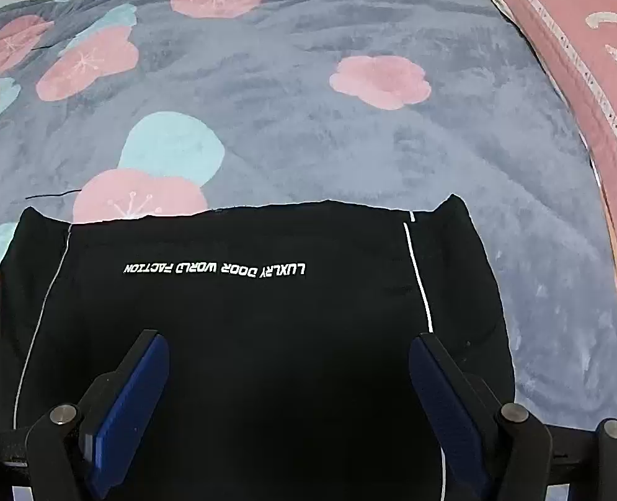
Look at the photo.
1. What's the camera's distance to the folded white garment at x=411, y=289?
I can't answer that: there isn't a folded white garment in the photo.
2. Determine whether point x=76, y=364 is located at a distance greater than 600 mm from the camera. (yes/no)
No
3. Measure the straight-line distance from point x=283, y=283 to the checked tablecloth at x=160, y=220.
I'd need a view that shows the checked tablecloth, and this one doesn't.
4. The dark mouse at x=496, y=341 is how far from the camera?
I don't see a dark mouse.
